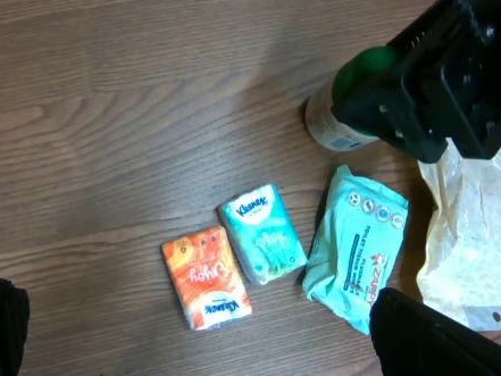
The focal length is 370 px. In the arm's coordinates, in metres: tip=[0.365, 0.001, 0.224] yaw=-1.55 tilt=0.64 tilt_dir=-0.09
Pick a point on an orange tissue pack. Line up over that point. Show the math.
Orange tissue pack: at (199, 256)
Going straight down, the gripper lands at: (174, 259)
Gap right in the image ≈ 0.019 m
Gap up in the image ≈ 0.003 m
Image right, in the arm's axes = (cos(yaw), sin(yaw)) = (cos(-1.55), sin(-1.55)) = (0.021, -1.000)
Image up, in the arm's axes = (-sin(yaw), cos(yaw)) = (1.000, 0.021)
Move = gap right × image right + gap up × image up = 0.019 × (0.021, -1.000) + 0.003 × (1.000, 0.021) = (0.003, -0.019) m
New position = tip + move = (0.365, 0.001) + (0.003, -0.019) = (0.368, -0.018) m
Length of the move = √(0.003² + (-0.019)²) = 0.019 m
Lined up before moving (within 0.02 m)? 0.019 < 0.02, so yes
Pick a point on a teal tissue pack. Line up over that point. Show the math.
Teal tissue pack: at (255, 216)
Going straight down, the gripper lands at: (174, 259)
Gap right in the image ≈ 0.065 m
Gap up in the image ≈ 0.035 m
Image right, in the arm's axes = (cos(yaw), sin(yaw)) = (cos(-1.55), sin(-1.55)) = (0.021, -1.000)
Image up, in the arm's axes = (-sin(yaw), cos(yaw)) = (1.000, 0.021)
Move = gap right × image right + gap up × image up = 0.065 × (0.021, -1.000) + 0.035 × (1.000, 0.021) = (0.036, -0.064) m
New position = tip + move = (0.365, 0.001) + (0.036, -0.064) = (0.401, -0.063) m
Length of the move = √(0.036² + (-0.064)²) = 0.073 m
Lined up before moving (within 0.02 m)? 0.073 ≥ 0.02, so no
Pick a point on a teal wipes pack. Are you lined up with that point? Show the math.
Teal wipes pack: at (358, 239)
Going straight down, the gripper lands at: (174, 259)
Gap right in the image ≈ 0.155 m
Gap up in the image ≈ 0.017 m
Image right, in the arm's axes = (cos(yaw), sin(yaw)) = (cos(-1.55), sin(-1.55)) = (0.021, -1.000)
Image up, in the arm's axes = (-sin(yaw), cos(yaw)) = (1.000, 0.021)
Move = gap right × image right + gap up × image up = 0.155 × (0.021, -1.000) + 0.017 × (1.000, 0.021) = (0.020, -0.155) m
New position = tip + move = (0.365, 0.001) + (0.020, -0.155) = (0.385, -0.154) m
Length of the move = √(0.020² + (-0.155)²) = 0.156 m
Lined up (within 0.02 m)? 0.156 ≥ 0.02, so no
